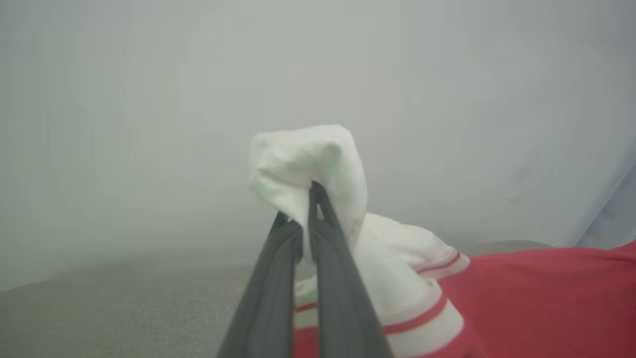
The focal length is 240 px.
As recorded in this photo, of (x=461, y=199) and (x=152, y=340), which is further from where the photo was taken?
(x=461, y=199)

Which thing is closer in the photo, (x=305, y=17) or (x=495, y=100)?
(x=305, y=17)

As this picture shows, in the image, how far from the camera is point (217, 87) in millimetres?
429

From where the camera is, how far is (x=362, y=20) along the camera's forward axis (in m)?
0.42

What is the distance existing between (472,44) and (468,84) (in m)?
0.08

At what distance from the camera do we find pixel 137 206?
0.50 m

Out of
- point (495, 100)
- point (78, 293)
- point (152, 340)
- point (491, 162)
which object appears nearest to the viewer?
point (152, 340)

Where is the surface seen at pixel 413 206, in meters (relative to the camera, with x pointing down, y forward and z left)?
(0.090, 0.616, -0.246)

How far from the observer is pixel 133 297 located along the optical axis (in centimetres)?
32.3

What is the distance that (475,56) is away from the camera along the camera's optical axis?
19.12 inches

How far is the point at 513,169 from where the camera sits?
2.049ft

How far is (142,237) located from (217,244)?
0.525ft

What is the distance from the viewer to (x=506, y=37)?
0.48 meters

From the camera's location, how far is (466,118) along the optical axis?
53.9 cm

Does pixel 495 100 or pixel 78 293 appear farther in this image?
pixel 495 100

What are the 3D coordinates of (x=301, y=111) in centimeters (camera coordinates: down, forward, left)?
(-11.4, 47.0, 2.8)

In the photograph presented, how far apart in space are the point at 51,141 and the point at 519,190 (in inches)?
42.51

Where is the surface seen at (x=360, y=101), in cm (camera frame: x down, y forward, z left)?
(-13.8, 48.2, -8.9)

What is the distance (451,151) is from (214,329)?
574mm

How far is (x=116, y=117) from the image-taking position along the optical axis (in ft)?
1.39

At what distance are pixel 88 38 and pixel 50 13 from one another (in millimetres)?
62

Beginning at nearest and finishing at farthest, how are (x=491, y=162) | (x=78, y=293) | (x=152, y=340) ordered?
(x=152, y=340)
(x=78, y=293)
(x=491, y=162)

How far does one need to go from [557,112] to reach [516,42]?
235 mm
